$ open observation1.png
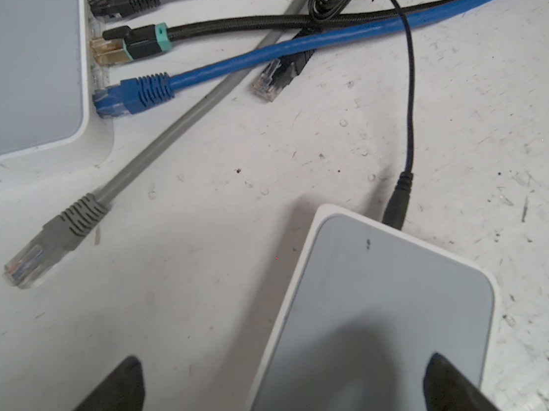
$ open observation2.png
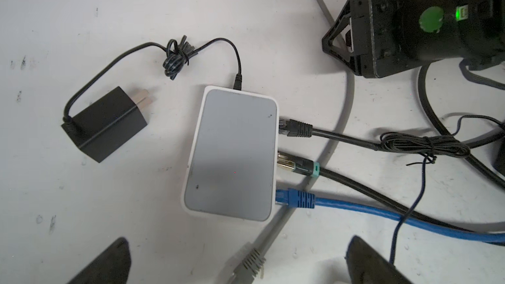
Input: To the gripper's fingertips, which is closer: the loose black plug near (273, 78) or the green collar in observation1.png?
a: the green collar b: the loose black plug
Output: b
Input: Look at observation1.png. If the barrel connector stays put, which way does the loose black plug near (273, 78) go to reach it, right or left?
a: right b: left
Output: a
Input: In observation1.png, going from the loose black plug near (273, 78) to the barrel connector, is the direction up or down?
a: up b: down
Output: b
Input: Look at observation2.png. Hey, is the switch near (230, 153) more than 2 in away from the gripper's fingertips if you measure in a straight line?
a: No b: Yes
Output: b
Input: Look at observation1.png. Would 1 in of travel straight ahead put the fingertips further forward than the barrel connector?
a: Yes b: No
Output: b
